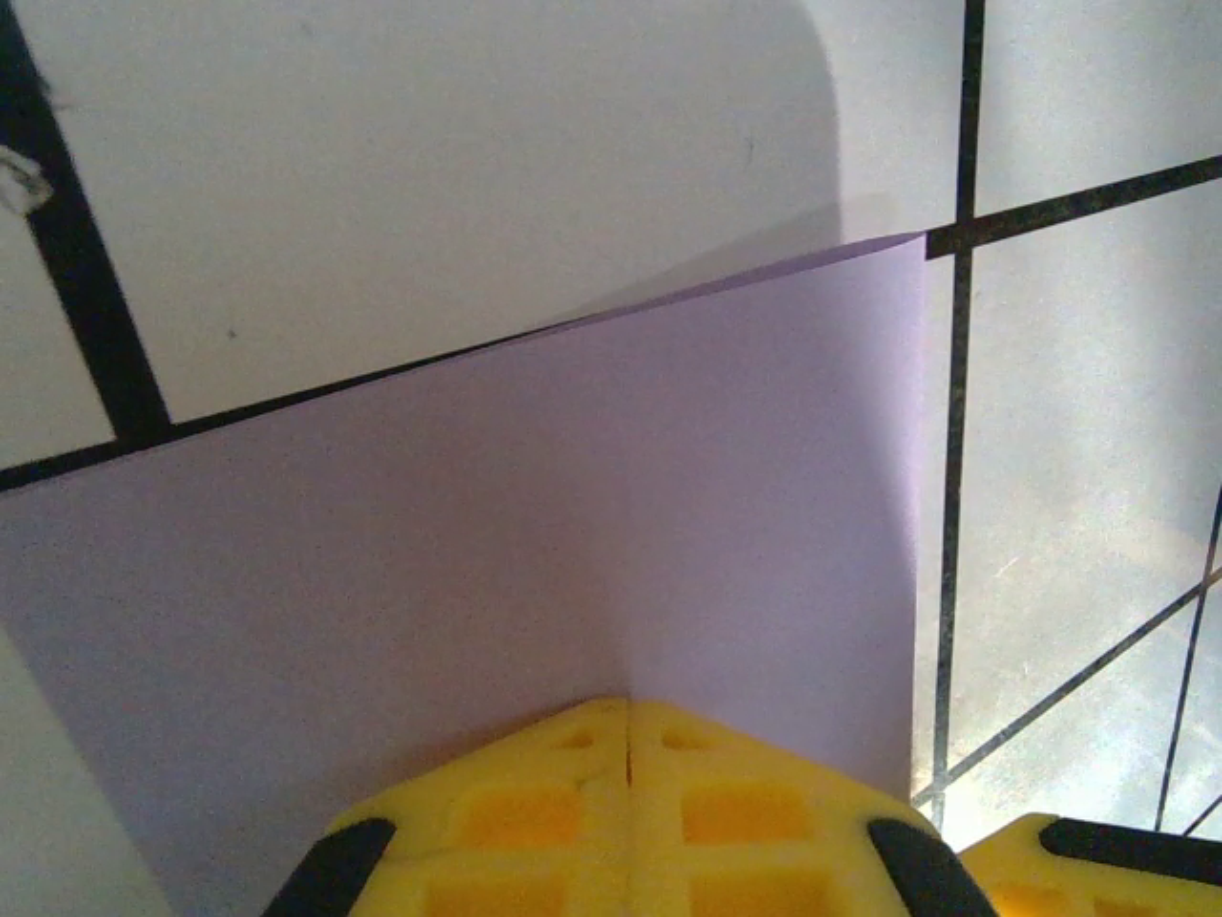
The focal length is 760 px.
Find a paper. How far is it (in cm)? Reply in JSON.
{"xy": [273, 612], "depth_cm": 6.8}
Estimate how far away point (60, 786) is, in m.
0.063
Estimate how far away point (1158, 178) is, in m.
0.124
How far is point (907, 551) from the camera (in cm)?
11.6
